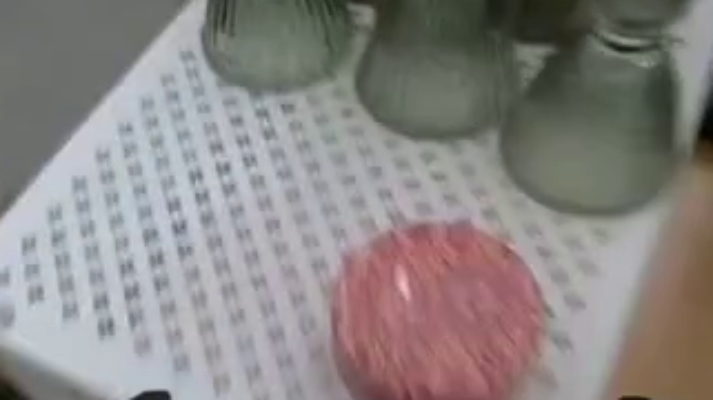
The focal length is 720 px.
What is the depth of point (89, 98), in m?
1.701
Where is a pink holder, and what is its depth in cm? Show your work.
Location: (438, 321)
Edge pixels: (332, 326), (545, 326)
Apparent size = 545 - 332 = 213 px
True size ~ 6.1 cm
Depth = focal length * true size / apparent size = 720 * 6.1 / 213 = 20.6 cm
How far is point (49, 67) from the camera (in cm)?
175.9
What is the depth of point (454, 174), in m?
0.281
